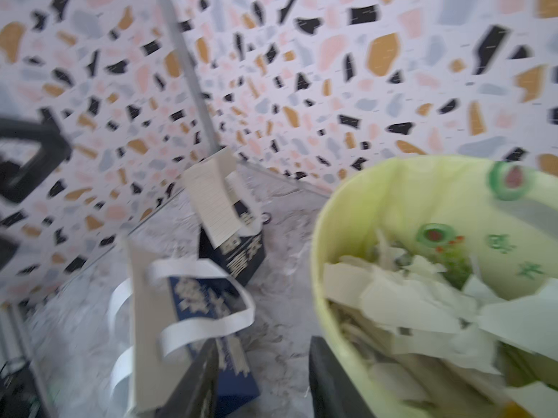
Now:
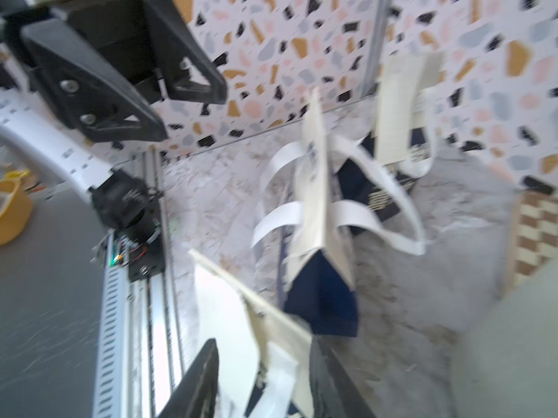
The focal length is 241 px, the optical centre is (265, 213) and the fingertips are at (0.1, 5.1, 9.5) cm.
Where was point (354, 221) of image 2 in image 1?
[177, 345]
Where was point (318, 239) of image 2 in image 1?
[131, 399]
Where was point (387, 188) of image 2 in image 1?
[219, 275]
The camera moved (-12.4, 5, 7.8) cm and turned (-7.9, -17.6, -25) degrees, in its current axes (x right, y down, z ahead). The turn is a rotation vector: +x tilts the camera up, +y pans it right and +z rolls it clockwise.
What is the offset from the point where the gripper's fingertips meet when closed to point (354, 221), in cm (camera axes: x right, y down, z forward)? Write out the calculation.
In image 1: (177, 345)
Lens distortion: small
With the camera's turn undone = (177, 345) rotated by (7.9, 17.6, 25) degrees = (221, 269)
Parallax in x = 221 − 354 = -133 px
Pixels from centre = 221 − 265 = -44 px
Depth = (focal length × move right − pixels from centre × move ahead) ÷ parallax = (241 × (-12.4) − (-44) × 7.8) ÷ (-133) = (-2988.4 − (-343.2)) ÷ (-133) = -2645.2 ÷ (-133) = 19.9 cm
Right of the camera = (x − centre x) × depth ÷ focal length = (354 − 265) × 19.9 ÷ 241 = 7.3 cm
Down from the camera = (y − centre y) × depth ÷ focal length = (221 − 213) × 19.9 ÷ 241 = 0.7 cm
From the fingertips = (right, down, depth) − fingertips = (7.3, 0.7, 19.9) − (0.1, 5.1, 9.5) = (7.2, -4.4, 10.4) cm
Between the fingers? no
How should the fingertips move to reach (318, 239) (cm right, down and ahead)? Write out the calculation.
In image 1: (131, 399)
Lens distortion: small
With the camera's turn undone = (131, 399) rotated by (7.9, 17.6, 25) degrees = (175, 288)
Parallax in x = 175 − 318 = -143 px
Pixels from centre = 175 − 265 = -90 px
Depth = (focal length × move right − pixels from centre × move ahead) ÷ parallax = (241 × (-12.4) − (-90) × 7.8) ÷ (-143) = (-2988.4 − (-702)) ÷ (-143) = -2286.4 ÷ (-143) = 16.0 cm
Right of the camera = (x − centre x) × depth ÷ focal length = (318 − 265) × 16.0 ÷ 241 = 3.5 cm
Down from the camera = (y − centre y) × depth ÷ focal length = (239 − 213) × 16.0 ÷ 241 = 1.7 cm
From the fingertips = (right, down, depth) − fingertips = (3.5, 1.7, 16.0) − (0.1, 5.1, 9.5) = (3.4, -3.4, 6.5) cm
Between the fingers? no
